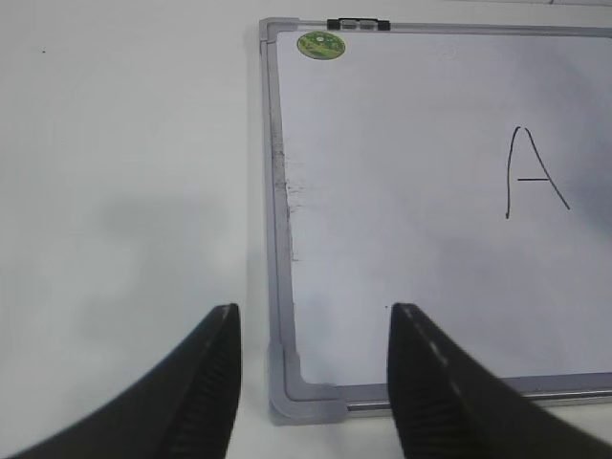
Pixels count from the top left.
greater camera distance (point 86,165, point 609,98)	point 609,98
distance camera to point 251,305	33.1 cm
greater camera distance (point 273,256, point 118,113)	point 118,113
distance from camera to point 20,251	34.5 cm
